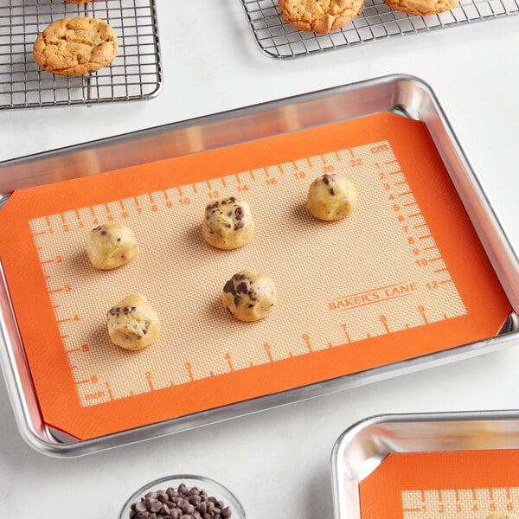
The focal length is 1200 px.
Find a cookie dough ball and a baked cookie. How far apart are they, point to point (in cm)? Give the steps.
Cookie dough ball: pixel (132, 323), depth ≈ 75.9 cm
Baked cookie: pixel (75, 46), depth ≈ 88.5 cm
Offset in the image plane ≈ 20.4 cm
Depth offset = 88.5 − 75.9 = 12.6 cm
Distance = √(offset in the image plane² + depth offset²) = √(20.4² + 12.6²) = 24.0 cm
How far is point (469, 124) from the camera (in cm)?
88.9
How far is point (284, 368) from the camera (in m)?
0.76
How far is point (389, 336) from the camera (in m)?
0.77
